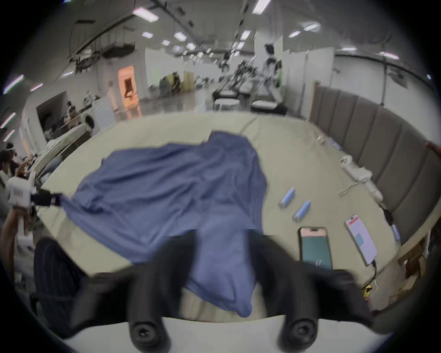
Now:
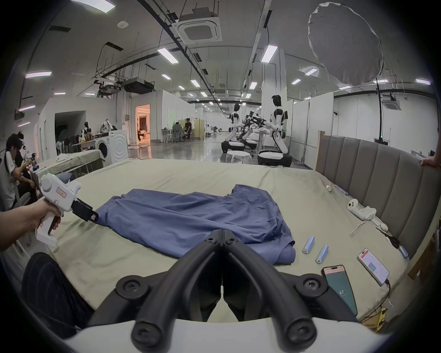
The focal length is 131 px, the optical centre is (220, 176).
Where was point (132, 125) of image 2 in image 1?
[117, 90]
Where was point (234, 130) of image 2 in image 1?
[225, 80]
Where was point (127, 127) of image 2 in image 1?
[112, 93]
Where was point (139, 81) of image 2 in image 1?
[117, 45]
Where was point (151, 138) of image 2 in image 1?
[138, 98]
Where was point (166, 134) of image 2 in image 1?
[154, 91]
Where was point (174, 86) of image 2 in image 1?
[158, 43]
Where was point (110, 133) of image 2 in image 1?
[94, 103]
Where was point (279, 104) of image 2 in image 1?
[272, 52]
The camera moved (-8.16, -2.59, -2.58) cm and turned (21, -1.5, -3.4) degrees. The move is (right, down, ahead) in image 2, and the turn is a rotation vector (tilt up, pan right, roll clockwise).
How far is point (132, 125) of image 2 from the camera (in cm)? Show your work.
Same point in image 1: (117, 90)
Lens distortion: too large to triangulate
Depth ≈ 650.0 cm
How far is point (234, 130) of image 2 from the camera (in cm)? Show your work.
Same point in image 1: (225, 80)
Lens distortion: too large to triangulate
Depth ≈ 391.7 cm
